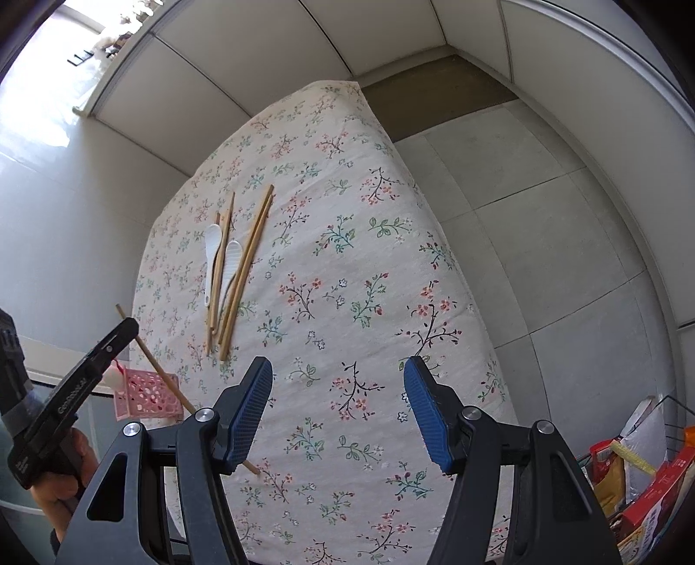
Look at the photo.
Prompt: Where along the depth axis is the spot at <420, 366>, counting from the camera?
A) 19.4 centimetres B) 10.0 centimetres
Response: B

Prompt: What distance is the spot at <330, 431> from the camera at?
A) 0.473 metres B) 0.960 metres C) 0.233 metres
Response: C

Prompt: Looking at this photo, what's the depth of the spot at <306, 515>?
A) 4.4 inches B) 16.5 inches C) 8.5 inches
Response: C

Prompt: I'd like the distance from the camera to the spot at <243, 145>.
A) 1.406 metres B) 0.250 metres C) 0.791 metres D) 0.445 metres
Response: D

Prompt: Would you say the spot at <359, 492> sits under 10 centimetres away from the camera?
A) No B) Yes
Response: A

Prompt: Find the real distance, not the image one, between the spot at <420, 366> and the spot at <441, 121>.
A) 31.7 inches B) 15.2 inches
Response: A

